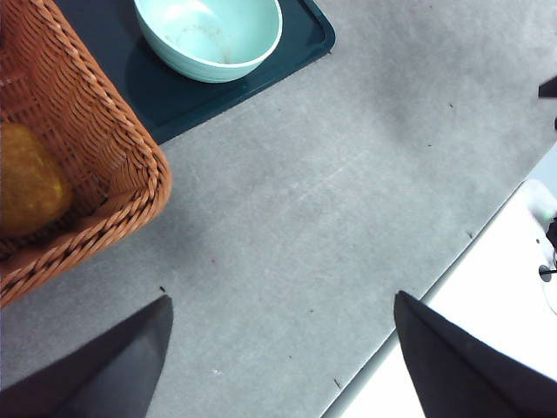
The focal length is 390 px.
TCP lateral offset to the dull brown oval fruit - Left 151 mm
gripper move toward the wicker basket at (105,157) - Left 126 mm / up 8 mm / forward 166 mm
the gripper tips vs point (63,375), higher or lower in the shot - Higher
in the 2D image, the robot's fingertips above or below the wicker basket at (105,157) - Below
